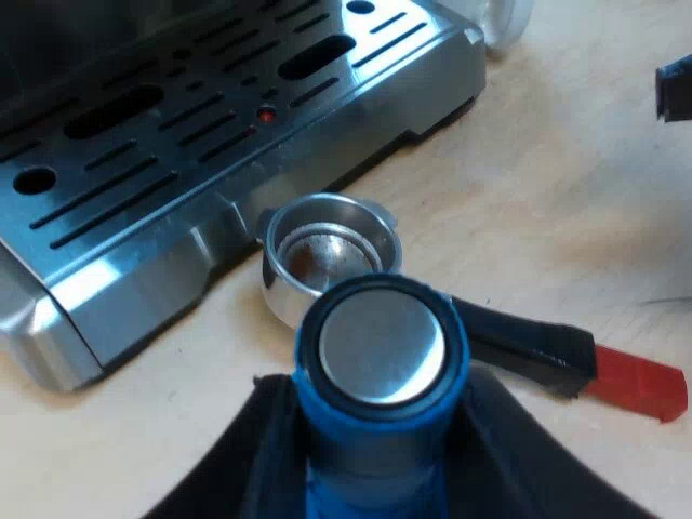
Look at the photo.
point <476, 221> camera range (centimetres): 38.3
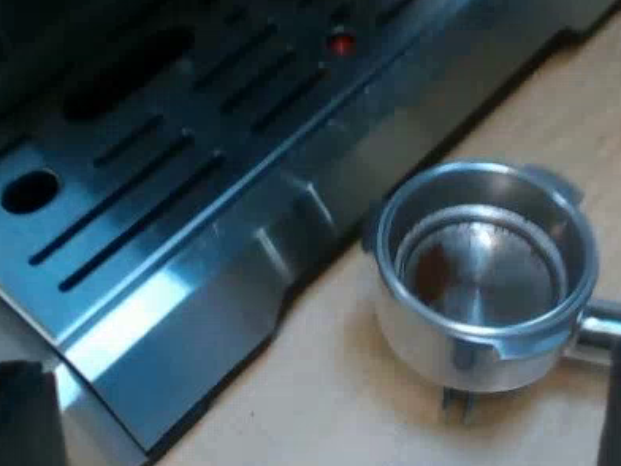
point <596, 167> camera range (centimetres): 35.2
